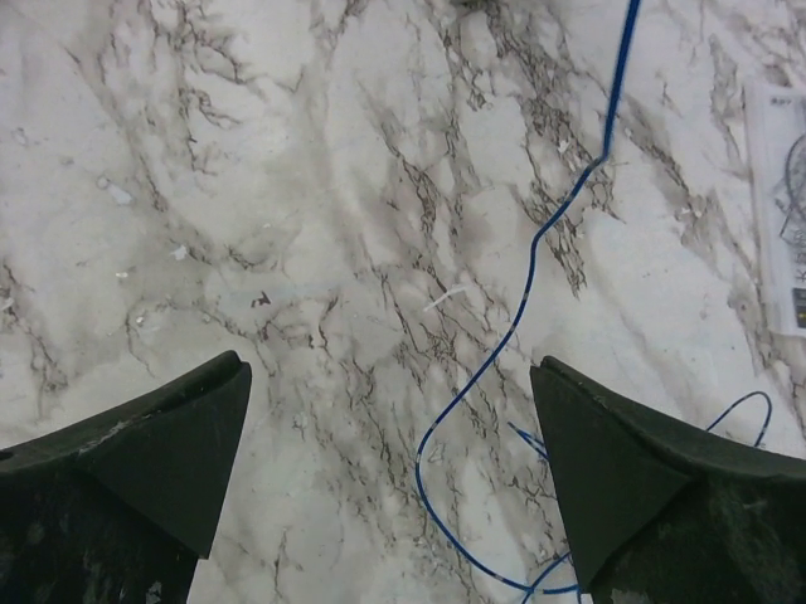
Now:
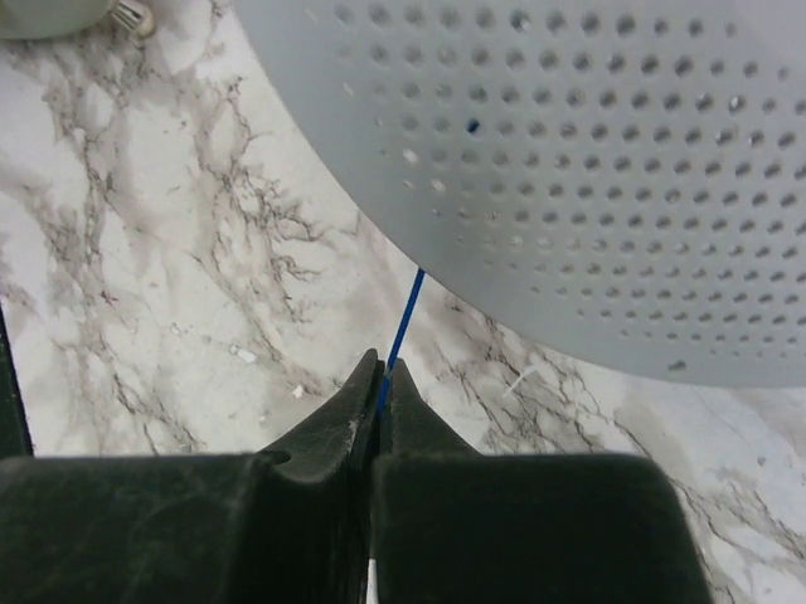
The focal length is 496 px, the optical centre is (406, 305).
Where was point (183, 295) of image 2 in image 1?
[43, 96]
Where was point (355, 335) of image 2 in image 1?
[268, 204]
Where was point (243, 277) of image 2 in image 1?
[137, 99]
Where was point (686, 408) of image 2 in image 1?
[601, 360]
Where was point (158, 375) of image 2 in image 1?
out of view
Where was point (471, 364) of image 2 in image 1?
[396, 268]
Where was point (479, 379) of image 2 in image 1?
[401, 286]
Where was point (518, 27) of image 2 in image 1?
out of view
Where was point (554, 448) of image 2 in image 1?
[466, 376]
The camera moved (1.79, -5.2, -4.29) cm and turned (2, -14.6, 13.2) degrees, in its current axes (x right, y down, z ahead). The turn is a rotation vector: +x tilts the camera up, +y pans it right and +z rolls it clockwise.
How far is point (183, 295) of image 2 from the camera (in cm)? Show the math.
Same point in image 1: (43, 96)
Lens distortion: small
Without the rotation = (43, 96) rotated by (-2, 14.6, -13.2) degrees = (183, 205)
Parallax in y = 205 - 295 = -90 px
Pixels from centre = 205 - 305 = -100 px
Depth = (focal length · move down - pixels from centre · move ahead) / parallax = (496 · (-5.2) - (-100) · (-4.29)) / (-90) = (-2579.2 - 429) / (-90) = -3008.2 / (-90) = 33.4 cm
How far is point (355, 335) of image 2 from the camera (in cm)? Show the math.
Same point in image 1: (268, 204)
Lens distortion: small
Without the rotation = (268, 204) rotated by (-2, 14.6, -13.2) degrees = (381, 244)
Parallax in y = 244 - 335 = -91 px
Pixels from centre = 244 - 305 = -61 px
Depth = (focal length · move down - pixels from centre · move ahead) / parallax = (496 · (-5.2) - (-61) · (-4.29)) / (-91) = (-2579.2 - 261.69) / (-91) = -2840.89 / (-91) = 31.2 cm
